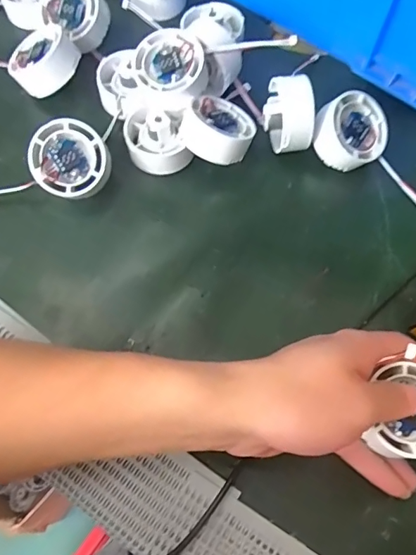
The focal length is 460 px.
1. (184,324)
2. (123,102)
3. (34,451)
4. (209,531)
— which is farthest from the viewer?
(123,102)

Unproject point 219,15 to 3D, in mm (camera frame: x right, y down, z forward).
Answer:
(10, -222, 390)

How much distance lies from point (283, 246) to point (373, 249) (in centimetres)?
6.7

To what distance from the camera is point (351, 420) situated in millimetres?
218

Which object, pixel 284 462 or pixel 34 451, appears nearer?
pixel 34 451

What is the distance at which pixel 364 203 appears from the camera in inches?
13.97

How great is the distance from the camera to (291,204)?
0.356 metres

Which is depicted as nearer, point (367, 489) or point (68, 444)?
point (68, 444)

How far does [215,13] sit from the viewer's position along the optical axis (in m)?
0.390

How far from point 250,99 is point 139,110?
3.85 inches

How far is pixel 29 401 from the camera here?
9.03 inches

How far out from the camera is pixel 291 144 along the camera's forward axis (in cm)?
34.5

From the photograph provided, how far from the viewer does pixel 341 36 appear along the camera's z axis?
392 millimetres

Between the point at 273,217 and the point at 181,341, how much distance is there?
0.398 feet

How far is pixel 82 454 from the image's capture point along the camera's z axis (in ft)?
0.794

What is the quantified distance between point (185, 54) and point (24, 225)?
0.577 ft

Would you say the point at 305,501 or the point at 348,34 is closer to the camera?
the point at 305,501

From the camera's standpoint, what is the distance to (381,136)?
354 millimetres

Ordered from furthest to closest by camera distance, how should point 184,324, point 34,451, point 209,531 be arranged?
point 184,324, point 209,531, point 34,451

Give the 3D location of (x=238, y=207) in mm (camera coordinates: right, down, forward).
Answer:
(24, -55, 357)

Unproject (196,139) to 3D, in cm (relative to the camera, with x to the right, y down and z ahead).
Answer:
(-0.8, -10.3, 34.3)

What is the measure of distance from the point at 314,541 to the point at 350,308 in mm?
150

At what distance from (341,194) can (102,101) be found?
0.691 feet
